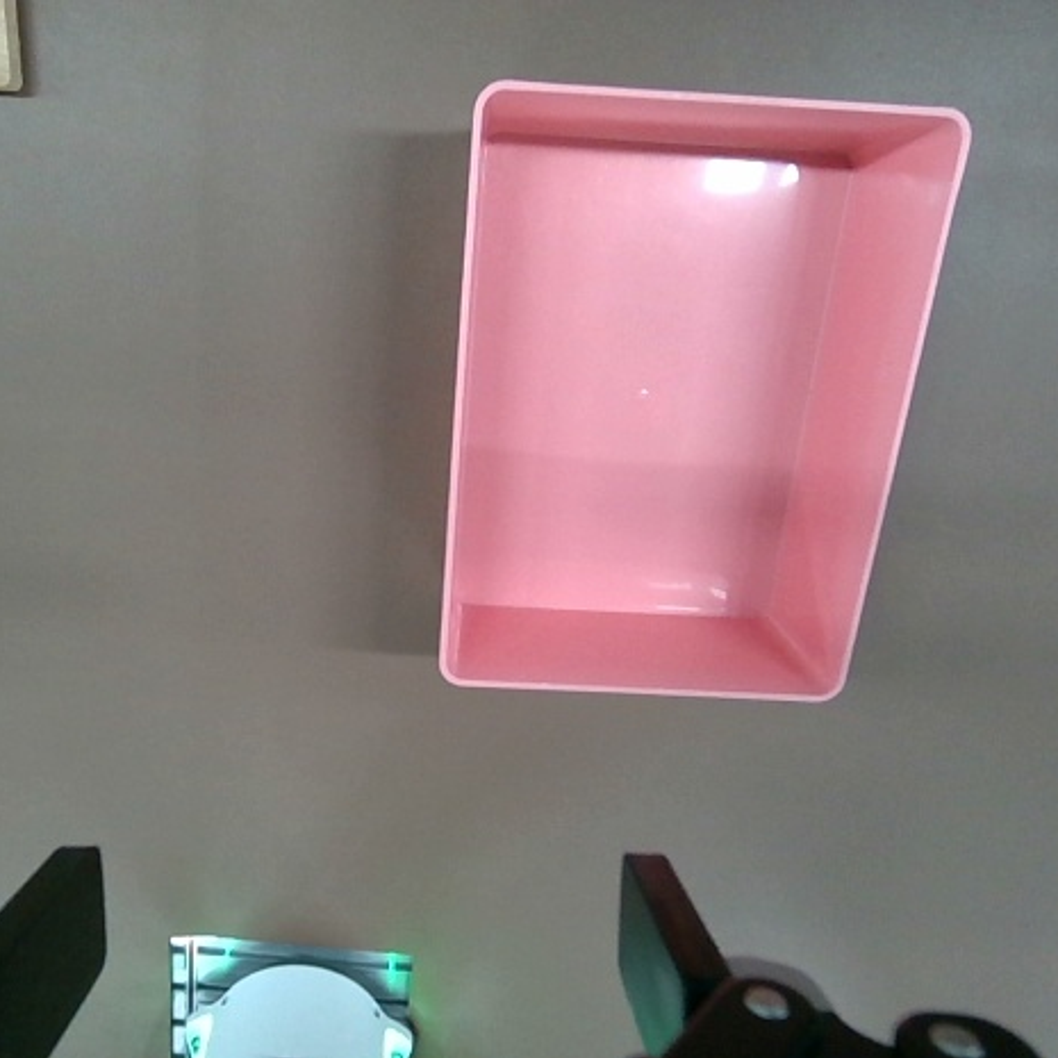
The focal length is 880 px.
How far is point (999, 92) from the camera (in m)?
0.50
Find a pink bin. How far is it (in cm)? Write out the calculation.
Location: (704, 271)
Edge pixels: (459, 381), (906, 409)
Size in the image = sqrt((906 - 459)^2 + (409 - 381)^2) = 448 px
Physical size ≈ 25.2 cm
Depth = focal length * physical size / size in the image = 880 * 25.2 / 448 = 49.5 cm
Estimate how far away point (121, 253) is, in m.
0.53
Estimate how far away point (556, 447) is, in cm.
56.8
